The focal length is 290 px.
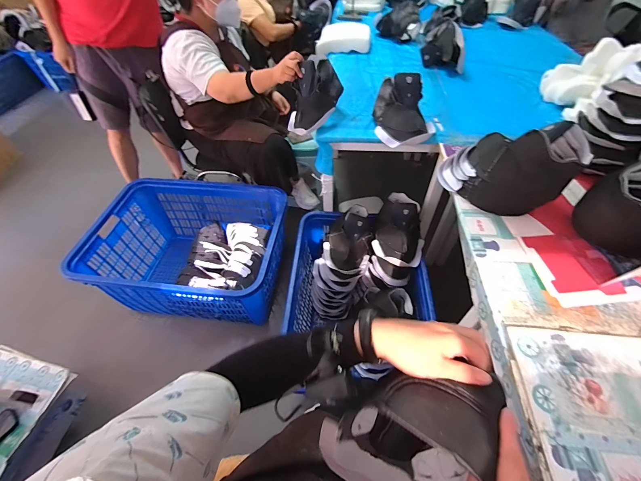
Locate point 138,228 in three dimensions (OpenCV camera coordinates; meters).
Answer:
(-0.920, -0.060, 1.455)

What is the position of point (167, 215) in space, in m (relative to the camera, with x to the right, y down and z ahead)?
(-0.838, -0.138, 1.577)

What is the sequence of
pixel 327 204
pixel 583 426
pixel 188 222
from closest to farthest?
pixel 583 426 < pixel 327 204 < pixel 188 222

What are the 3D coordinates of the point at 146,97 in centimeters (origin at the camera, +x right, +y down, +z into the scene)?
(-75.7, -62.2, 125.6)

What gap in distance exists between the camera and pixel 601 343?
1.748 ft

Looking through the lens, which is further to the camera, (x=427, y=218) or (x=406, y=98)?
(x=427, y=218)

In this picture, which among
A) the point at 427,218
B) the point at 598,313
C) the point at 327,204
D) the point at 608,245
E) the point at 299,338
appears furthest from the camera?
the point at 327,204

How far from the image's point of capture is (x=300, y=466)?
0.58 metres

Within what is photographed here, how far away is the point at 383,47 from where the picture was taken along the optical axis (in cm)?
154.1

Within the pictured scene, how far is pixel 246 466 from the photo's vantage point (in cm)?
58.8

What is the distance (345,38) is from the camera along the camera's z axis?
1.51m

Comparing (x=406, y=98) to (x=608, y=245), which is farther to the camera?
(x=406, y=98)

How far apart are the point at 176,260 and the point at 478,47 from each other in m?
2.01

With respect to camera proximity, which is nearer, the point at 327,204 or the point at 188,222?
the point at 327,204

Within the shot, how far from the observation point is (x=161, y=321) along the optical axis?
1.36 meters

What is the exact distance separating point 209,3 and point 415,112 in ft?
3.03

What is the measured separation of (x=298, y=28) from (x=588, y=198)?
2.00 m

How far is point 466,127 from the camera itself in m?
1.02

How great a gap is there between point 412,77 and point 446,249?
881mm

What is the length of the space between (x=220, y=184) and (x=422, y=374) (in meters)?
1.38

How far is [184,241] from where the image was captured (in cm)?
169.4

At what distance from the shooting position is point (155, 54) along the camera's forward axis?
130.1 centimetres

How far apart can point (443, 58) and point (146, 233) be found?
5.451 feet
